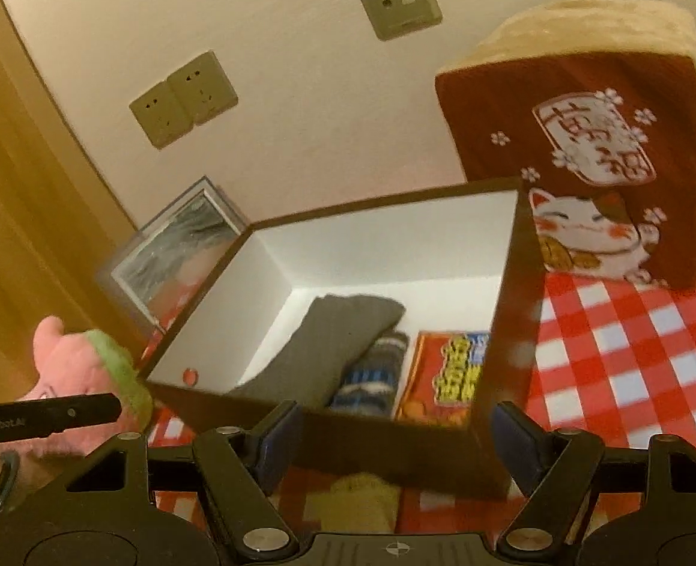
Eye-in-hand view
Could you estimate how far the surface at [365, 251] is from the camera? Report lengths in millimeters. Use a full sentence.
Relative to the camera, the surface at [365, 251] sits at a depth of 516mm.
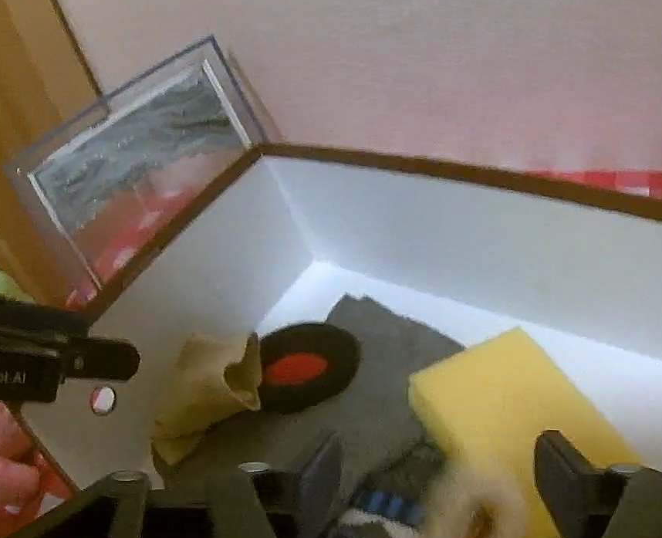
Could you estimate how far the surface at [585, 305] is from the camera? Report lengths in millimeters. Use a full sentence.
Relative to the camera, the surface at [585, 305] sits at a depth of 305mm.
